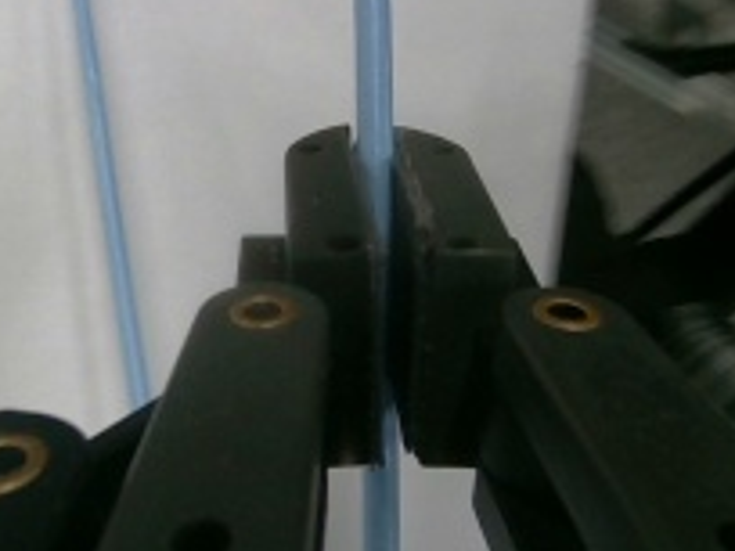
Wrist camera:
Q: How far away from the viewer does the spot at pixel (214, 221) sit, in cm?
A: 20.1 centimetres
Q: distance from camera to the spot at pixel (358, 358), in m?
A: 0.086 metres
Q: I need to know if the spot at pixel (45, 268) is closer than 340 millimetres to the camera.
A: Yes
